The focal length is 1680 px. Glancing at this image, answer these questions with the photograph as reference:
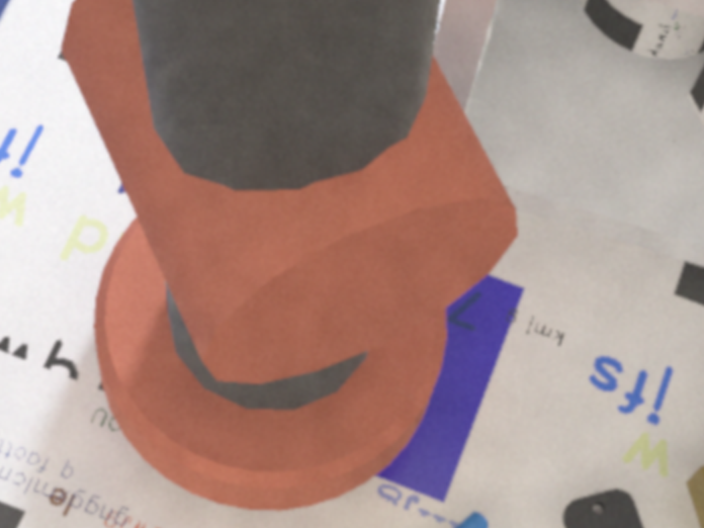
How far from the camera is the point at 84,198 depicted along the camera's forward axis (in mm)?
603

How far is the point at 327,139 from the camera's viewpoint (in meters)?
0.372

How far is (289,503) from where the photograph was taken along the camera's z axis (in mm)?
551

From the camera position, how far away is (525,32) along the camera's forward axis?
0.628 metres

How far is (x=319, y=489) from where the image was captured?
0.543 meters

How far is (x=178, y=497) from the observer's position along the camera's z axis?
0.561 m

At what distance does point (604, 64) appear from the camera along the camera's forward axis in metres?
0.625

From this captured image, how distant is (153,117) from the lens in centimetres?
40.7

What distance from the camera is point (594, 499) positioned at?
567 millimetres
